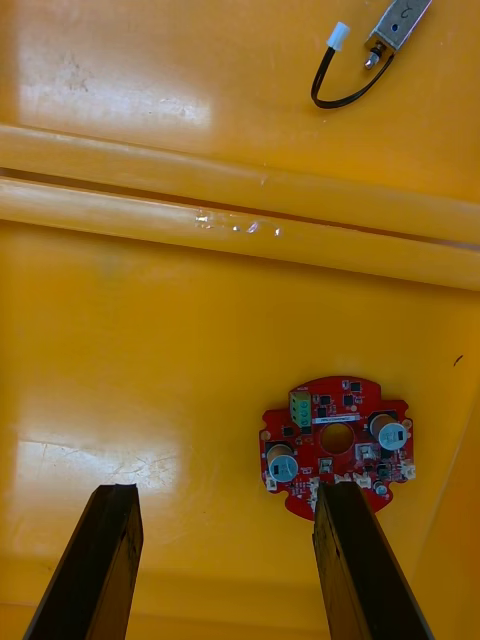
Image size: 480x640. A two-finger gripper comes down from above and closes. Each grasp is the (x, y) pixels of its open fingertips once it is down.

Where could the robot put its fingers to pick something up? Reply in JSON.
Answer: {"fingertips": [[280, 93], [355, 70]]}

